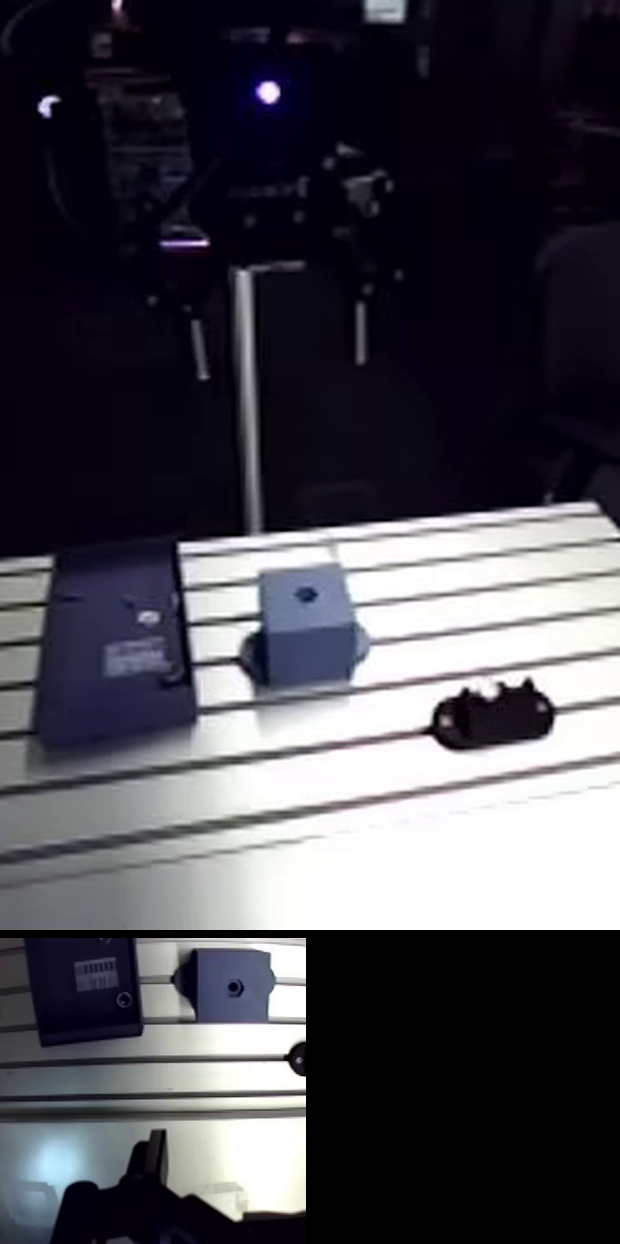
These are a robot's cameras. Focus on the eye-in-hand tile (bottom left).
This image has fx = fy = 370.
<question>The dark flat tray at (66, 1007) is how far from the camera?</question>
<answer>In camera coordinates, the dark flat tray at (66, 1007) has a depth of 429 millimeters.</answer>
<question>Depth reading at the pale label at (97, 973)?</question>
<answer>From the viewpoint of this photo, the pale label at (97, 973) is 412 millimeters away.</answer>
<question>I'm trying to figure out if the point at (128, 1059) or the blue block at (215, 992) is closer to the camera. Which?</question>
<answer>In this photo, of the point at (128, 1059) and the blue block at (215, 992), the one closer to the camera is the blue block at (215, 992).</answer>
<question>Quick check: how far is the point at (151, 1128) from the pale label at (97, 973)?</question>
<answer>As the crow flies, the point at (151, 1128) to the pale label at (97, 973) is 209 millimeters.</answer>
